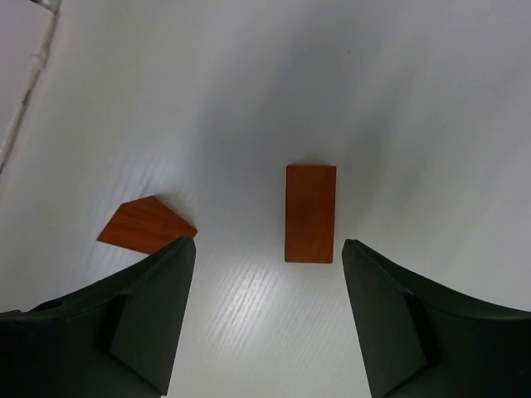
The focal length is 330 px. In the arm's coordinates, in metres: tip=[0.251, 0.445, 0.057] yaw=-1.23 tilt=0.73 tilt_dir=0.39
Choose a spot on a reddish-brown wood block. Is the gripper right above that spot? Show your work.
Reddish-brown wood block: pixel (310, 182)
Going straight down, the gripper lands at: (271, 219)
Error right in the image ~ 0.025 m
Error up in the image ~ 0.027 m
Image right, in the arm's axes = (cos(yaw), sin(yaw)) = (cos(-1.23), sin(-1.23)) = (0.334, -0.942)
Image up, in the arm's axes = (-sin(yaw), cos(yaw)) = (0.942, 0.334)
Move = error right * image right + error up * image up = 0.025 * (0.334, -0.942) + 0.027 * (0.942, 0.334) = (0.034, -0.015) m
Goal = tip + move = (0.251, 0.445) + (0.034, -0.015) = (0.285, 0.430) m
Distance to move = sqrt(0.034**2 + (-0.015)**2) = 0.037 m
Lined up (within 0.02 m)? 0.037 >= 0.02, so no
